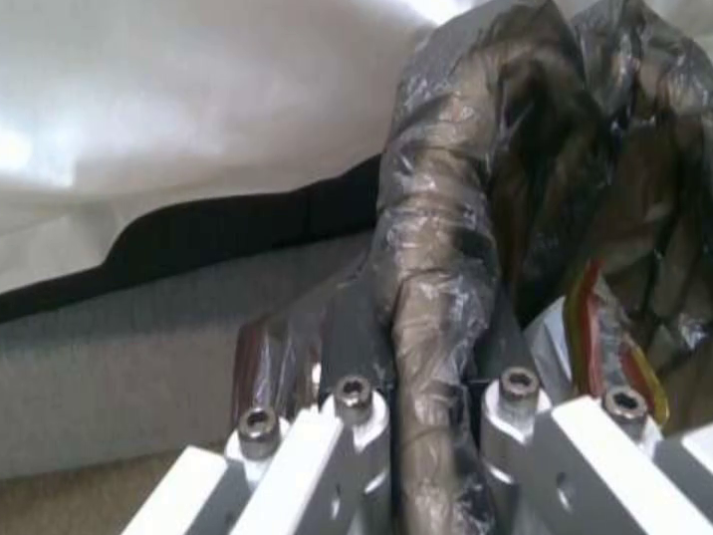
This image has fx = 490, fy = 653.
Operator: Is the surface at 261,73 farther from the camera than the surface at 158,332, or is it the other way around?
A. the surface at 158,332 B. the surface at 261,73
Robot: A
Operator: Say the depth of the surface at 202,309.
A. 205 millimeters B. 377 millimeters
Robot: B
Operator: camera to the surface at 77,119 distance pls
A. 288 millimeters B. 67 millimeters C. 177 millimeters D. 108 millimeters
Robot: C
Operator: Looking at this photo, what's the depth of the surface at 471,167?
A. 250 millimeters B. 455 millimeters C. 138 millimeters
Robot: C
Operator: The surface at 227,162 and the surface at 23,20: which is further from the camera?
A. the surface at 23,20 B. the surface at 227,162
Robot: B
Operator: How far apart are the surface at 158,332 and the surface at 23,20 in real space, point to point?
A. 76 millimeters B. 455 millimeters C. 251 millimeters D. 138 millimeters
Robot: C
